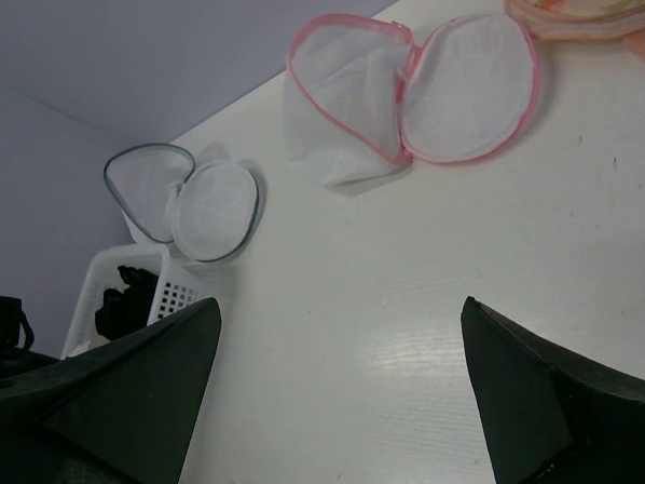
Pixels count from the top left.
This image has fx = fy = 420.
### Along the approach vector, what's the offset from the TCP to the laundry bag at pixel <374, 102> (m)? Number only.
0.35

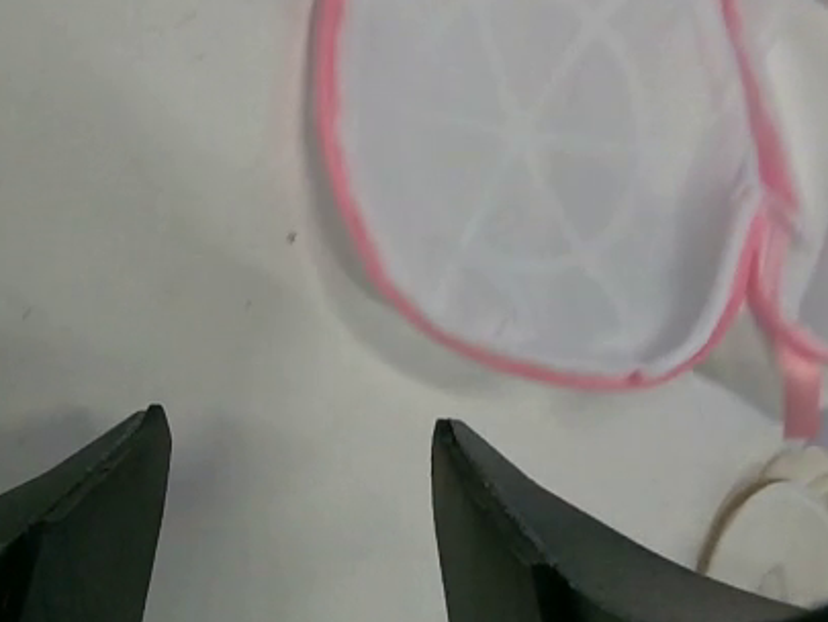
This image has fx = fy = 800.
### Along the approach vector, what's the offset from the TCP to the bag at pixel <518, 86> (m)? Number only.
0.16

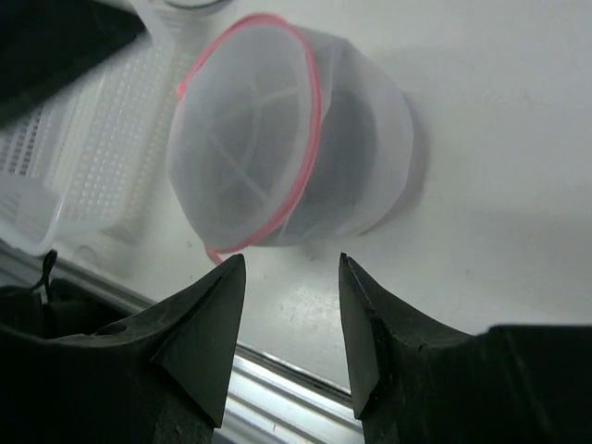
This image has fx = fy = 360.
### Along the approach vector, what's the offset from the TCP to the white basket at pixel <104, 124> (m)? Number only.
0.26

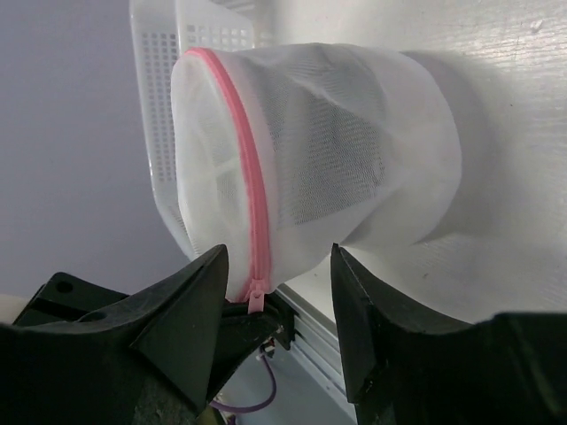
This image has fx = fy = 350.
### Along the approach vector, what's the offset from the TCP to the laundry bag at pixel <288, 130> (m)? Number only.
0.05

